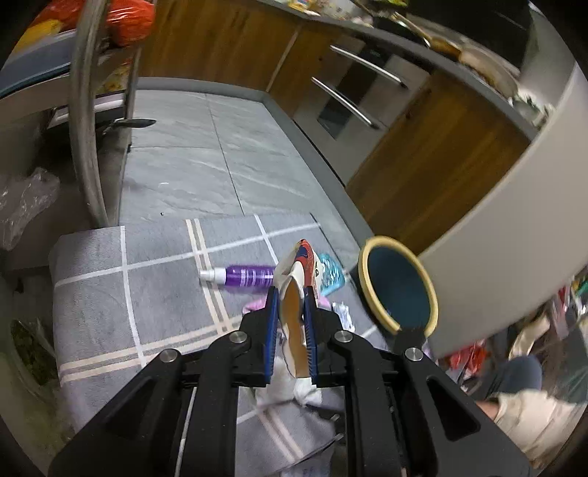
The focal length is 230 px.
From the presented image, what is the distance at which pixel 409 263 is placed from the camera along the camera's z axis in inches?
21.30

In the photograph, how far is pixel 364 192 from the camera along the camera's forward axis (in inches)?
33.22

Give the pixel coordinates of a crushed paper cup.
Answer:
(300, 279)

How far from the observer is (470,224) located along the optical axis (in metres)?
0.430

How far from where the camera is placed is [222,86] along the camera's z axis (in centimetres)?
123.6

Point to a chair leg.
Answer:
(86,128)

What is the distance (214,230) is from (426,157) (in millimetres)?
668

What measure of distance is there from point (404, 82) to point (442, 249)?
614mm

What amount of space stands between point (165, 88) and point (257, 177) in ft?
3.360

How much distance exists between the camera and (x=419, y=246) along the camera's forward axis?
0.665m

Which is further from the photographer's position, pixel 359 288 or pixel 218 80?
pixel 218 80

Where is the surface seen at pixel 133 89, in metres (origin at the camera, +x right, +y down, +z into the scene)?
(-0.529, -0.507, 0.485)

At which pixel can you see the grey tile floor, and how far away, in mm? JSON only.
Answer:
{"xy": [206, 147], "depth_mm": 873}

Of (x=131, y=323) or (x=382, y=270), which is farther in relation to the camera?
(x=382, y=270)

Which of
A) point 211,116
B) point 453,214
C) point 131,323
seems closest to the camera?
point 131,323

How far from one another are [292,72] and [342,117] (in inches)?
24.11

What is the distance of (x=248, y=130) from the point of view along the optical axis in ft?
3.653

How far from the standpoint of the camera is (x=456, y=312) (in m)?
0.468

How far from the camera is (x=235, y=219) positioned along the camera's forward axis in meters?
0.400

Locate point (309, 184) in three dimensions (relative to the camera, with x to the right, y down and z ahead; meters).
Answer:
(0.084, -0.264, 1.029)
